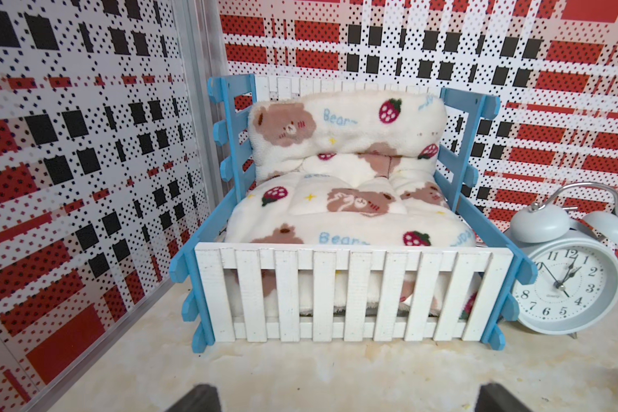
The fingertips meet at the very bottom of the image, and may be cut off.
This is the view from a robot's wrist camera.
- Q: how far are the fingertips from the clock at (572,295)? No need to be exact.
- 30 cm, roughly.
